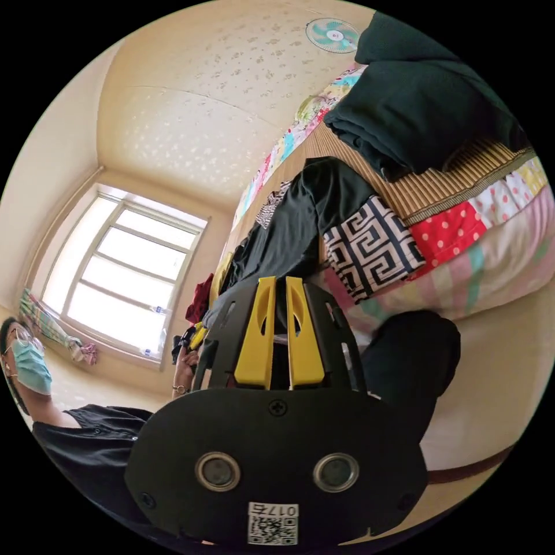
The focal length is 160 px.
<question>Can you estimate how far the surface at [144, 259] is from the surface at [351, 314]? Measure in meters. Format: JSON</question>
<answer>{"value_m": 2.55}</answer>
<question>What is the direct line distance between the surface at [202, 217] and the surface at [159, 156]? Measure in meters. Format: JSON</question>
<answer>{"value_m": 1.18}</answer>
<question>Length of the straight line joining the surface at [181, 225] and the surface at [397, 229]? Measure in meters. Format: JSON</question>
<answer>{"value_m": 2.73}</answer>
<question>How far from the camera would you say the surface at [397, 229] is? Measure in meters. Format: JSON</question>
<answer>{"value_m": 0.17}</answer>
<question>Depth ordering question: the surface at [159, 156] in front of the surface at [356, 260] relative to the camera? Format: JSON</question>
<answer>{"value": false}</answer>
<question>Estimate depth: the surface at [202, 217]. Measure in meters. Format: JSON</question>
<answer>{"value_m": 2.22}</answer>
